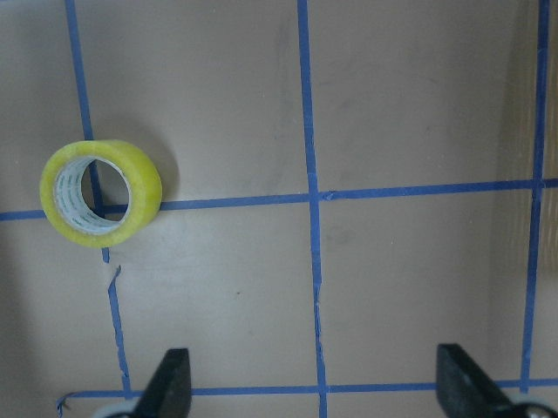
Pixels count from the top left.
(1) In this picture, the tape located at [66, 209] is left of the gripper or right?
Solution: Pretty sure it's left.
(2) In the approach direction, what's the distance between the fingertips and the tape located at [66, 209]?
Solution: It's 268 mm.
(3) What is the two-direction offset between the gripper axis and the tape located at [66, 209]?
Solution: Shift 240 mm to the left and 31 mm up.
